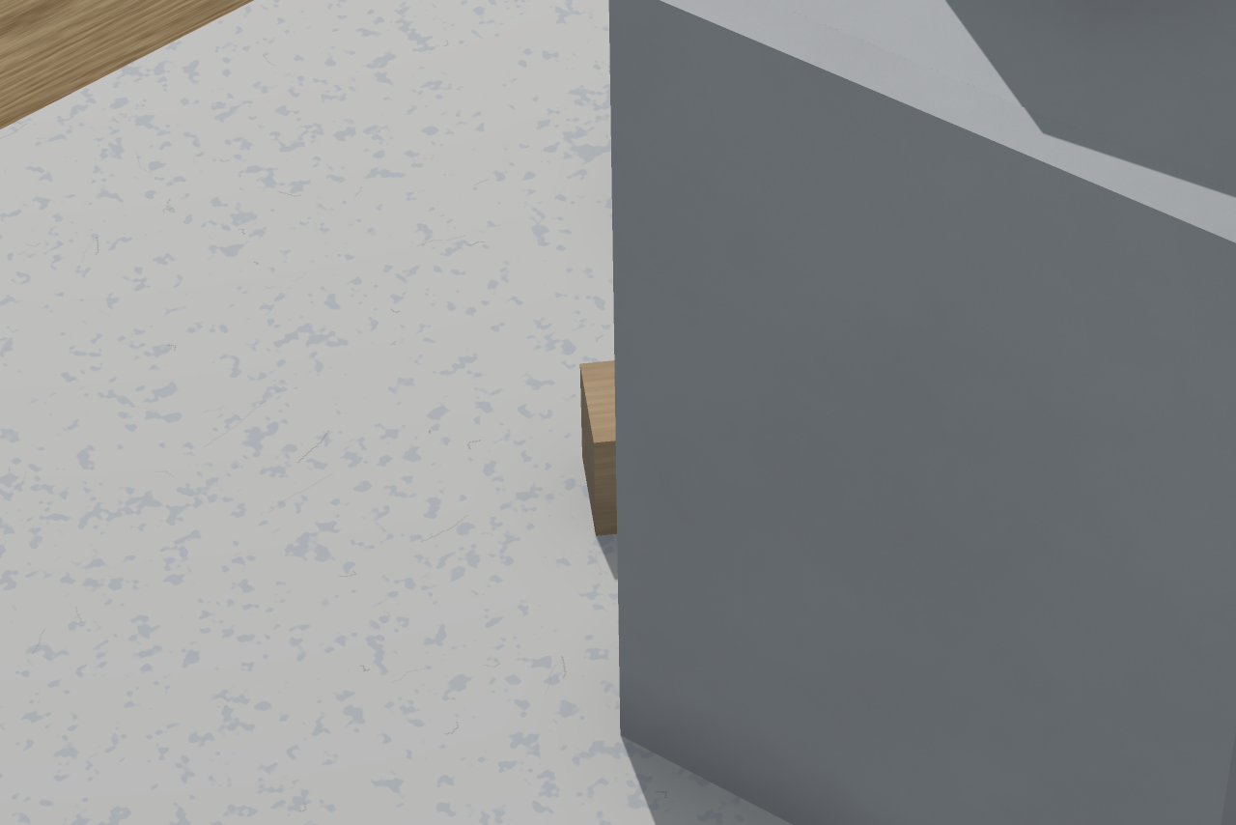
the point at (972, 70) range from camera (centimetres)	99.5
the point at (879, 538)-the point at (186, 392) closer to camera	point at (879, 538)
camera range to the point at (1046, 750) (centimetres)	111.6
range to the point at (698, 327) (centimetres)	109.1
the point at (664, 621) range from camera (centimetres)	119.0
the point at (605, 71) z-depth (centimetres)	148.2
